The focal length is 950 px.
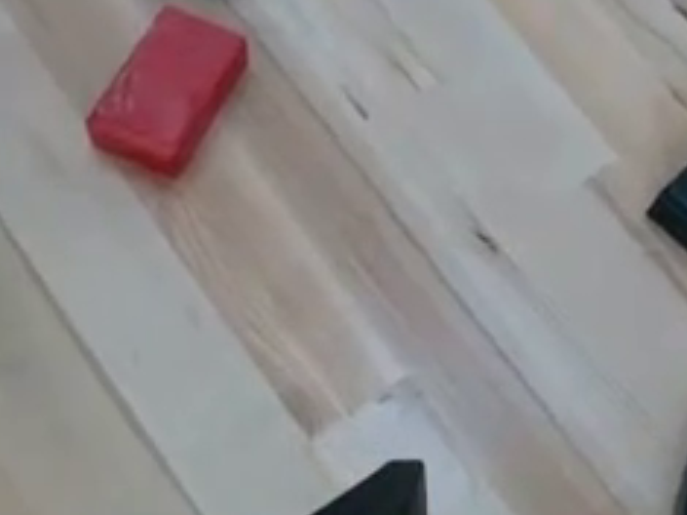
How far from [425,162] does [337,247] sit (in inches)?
2.09

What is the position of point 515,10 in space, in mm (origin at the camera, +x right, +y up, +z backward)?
(79, 111, -432)

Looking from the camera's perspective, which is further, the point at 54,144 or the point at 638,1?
the point at 638,1

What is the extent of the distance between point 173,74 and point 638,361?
0.211 m

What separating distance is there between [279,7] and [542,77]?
0.116 metres

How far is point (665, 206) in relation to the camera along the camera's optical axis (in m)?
0.380

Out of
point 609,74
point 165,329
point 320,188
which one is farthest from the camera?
point 609,74

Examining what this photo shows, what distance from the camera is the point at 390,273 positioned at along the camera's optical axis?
375 millimetres

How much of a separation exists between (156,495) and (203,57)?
0.168 meters

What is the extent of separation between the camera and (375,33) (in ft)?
1.384

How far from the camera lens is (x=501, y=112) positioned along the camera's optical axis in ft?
1.342

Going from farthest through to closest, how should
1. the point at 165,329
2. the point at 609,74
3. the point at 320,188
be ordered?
the point at 609,74 → the point at 320,188 → the point at 165,329

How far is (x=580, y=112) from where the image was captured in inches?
16.19

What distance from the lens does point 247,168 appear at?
39.1 centimetres

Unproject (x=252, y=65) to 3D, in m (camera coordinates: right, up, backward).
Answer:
(-0.034, 0.078, -0.412)

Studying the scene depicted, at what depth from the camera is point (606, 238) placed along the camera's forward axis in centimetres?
38.6

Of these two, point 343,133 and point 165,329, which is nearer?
point 165,329

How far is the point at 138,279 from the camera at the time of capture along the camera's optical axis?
1.213 feet

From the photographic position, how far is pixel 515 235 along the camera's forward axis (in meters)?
0.384

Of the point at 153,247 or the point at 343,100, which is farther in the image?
the point at 343,100

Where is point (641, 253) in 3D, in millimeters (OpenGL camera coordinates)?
(124, 2, -383)

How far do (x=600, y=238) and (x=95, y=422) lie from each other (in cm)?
20.5

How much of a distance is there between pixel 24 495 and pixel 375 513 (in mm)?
275
